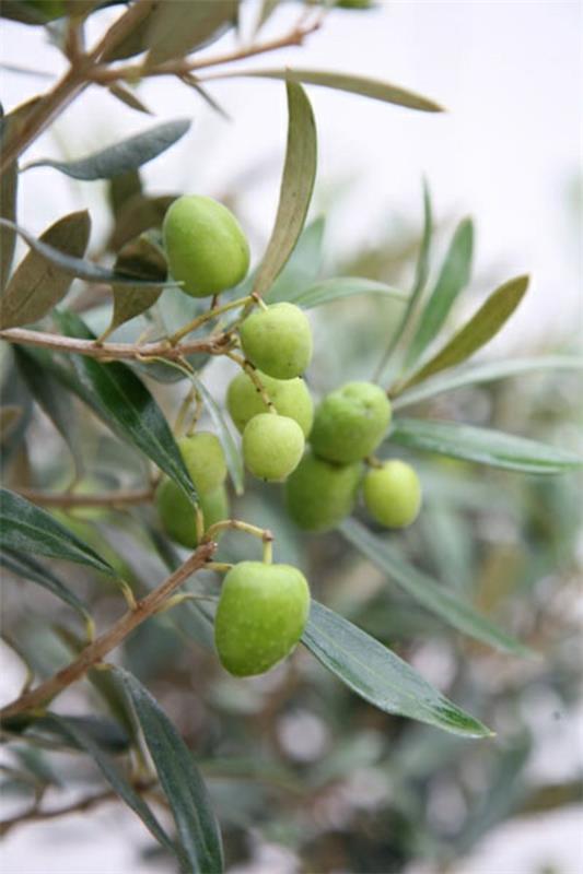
Which would need a longer box to fit in, the olive stem seen at <207, 318> or the olive cluster?
=> In real life, the olive cluster.
I need the width of the olive cluster. A rough figure will do.
=> Probably around 4 cm.
